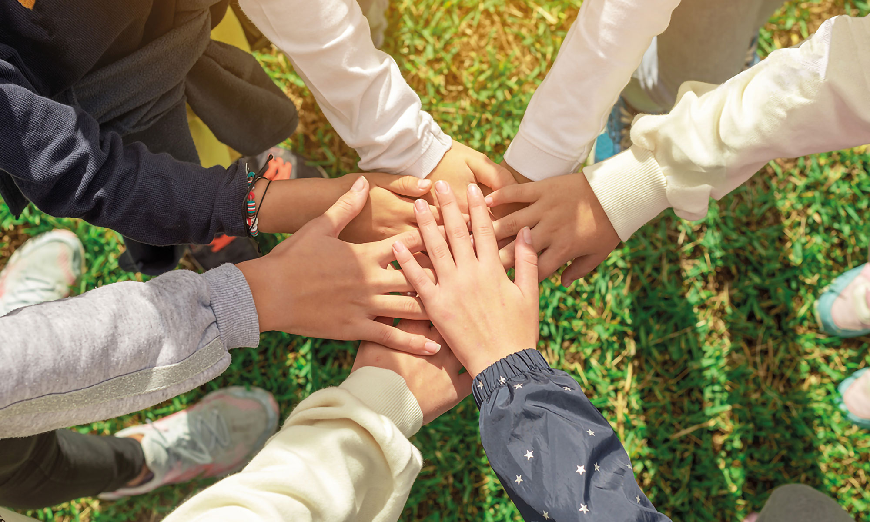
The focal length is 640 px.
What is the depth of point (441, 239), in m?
0.53
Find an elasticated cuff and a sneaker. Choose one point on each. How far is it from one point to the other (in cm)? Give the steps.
Elasticated cuff: pixel (629, 189), depth ~ 51.6 cm
Sneaker: pixel (203, 438), depth ~ 68.8 cm
Gap in the image plane ~ 47.5 cm
Depth gap = 68.8 - 51.6 = 17.2 cm
Total distance = sqrt(gap in the image plane**2 + depth gap**2) = sqrt(47.5**2 + 17.2**2) = 50.5 cm
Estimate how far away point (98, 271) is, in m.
0.73
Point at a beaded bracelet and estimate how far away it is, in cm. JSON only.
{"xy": [252, 199], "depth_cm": 50.3}
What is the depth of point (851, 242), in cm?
72.3
